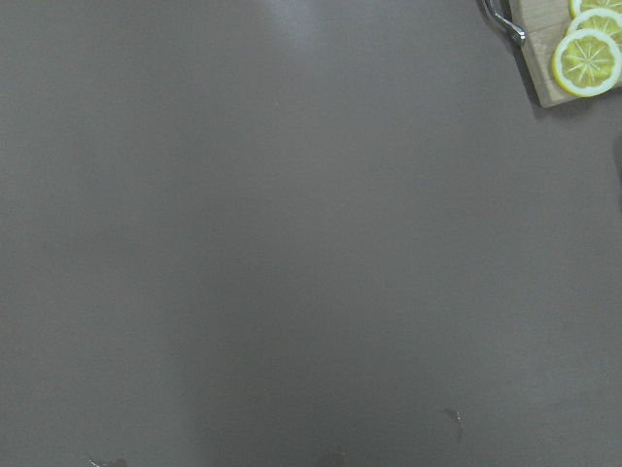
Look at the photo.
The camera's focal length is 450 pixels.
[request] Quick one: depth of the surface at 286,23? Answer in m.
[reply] 0.398 m
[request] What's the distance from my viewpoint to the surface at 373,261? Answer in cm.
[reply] 38.9 cm
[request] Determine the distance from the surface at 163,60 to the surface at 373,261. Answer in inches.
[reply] 9.9 in
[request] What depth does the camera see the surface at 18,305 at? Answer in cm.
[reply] 37.3 cm
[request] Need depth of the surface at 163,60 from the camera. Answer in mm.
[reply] 391 mm
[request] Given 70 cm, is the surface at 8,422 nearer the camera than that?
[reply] yes
